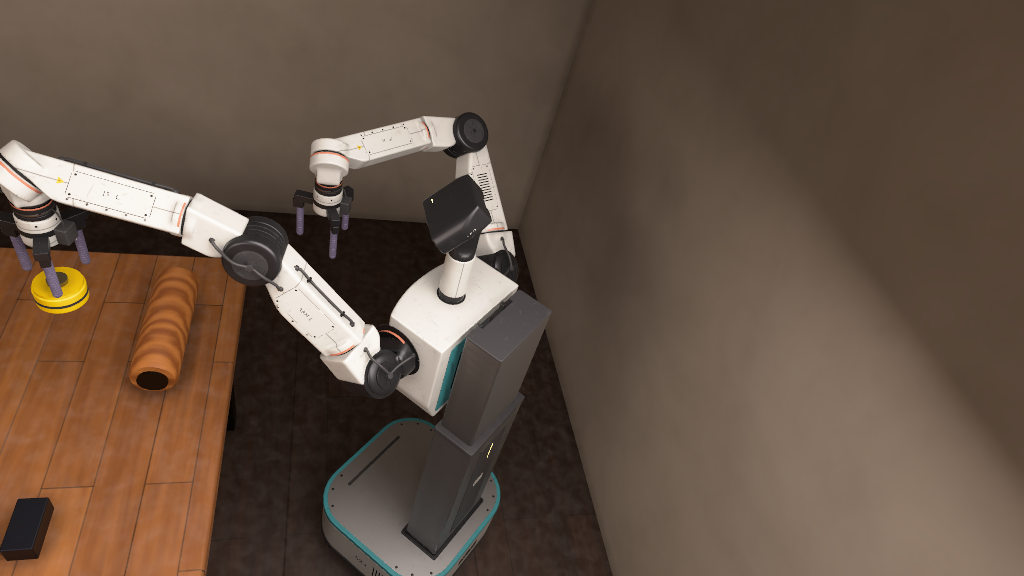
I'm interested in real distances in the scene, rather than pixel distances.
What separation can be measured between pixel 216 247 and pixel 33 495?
74.8 cm

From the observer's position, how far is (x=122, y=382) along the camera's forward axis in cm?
161.1

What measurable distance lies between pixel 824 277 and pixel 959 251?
12.57 inches

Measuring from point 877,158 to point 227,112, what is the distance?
101.81 inches

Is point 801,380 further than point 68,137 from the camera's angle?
No

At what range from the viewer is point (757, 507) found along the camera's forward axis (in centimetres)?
163.7

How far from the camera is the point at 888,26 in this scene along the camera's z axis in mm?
1314

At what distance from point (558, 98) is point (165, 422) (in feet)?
7.38

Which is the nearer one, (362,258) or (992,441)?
(992,441)

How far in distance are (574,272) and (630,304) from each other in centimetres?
55.3

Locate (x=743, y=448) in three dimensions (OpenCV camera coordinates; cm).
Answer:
(61.2, 42.4, 169.9)

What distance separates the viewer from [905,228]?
49.53 inches

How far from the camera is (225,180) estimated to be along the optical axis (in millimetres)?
3108

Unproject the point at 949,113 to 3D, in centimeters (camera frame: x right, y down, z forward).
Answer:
(80.3, -32.0, 117.9)

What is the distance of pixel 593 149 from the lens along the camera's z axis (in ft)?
8.88

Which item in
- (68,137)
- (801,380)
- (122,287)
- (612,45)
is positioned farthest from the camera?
(68,137)

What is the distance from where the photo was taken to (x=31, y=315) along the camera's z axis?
1.68 m

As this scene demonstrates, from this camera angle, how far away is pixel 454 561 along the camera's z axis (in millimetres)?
2021

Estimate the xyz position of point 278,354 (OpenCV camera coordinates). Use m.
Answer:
(-0.983, 0.280, 2.705)

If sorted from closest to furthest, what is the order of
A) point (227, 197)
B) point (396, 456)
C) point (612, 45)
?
point (396, 456)
point (612, 45)
point (227, 197)

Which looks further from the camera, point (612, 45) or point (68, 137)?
point (68, 137)

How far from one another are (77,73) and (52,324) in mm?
1472

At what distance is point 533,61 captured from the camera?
2.94m
